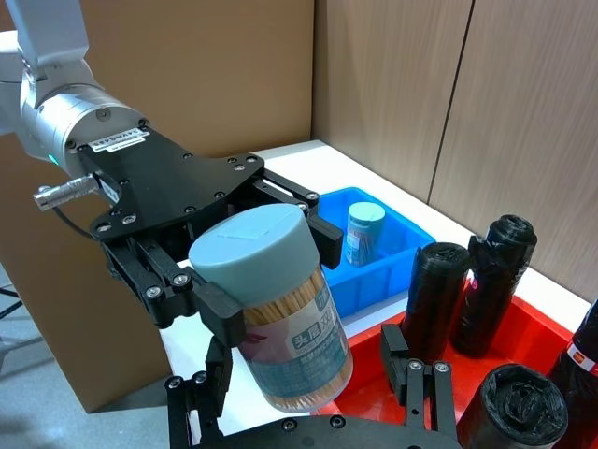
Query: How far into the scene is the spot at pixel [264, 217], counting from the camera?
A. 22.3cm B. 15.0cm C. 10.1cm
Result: B
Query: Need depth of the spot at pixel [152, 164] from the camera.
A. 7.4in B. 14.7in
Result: A
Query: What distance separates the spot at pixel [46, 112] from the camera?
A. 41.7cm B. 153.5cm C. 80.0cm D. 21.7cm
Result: D
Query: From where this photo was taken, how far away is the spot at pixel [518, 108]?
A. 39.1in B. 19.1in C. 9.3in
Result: B
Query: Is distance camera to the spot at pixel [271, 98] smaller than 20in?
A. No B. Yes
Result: A
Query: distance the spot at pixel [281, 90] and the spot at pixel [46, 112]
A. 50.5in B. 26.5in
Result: B
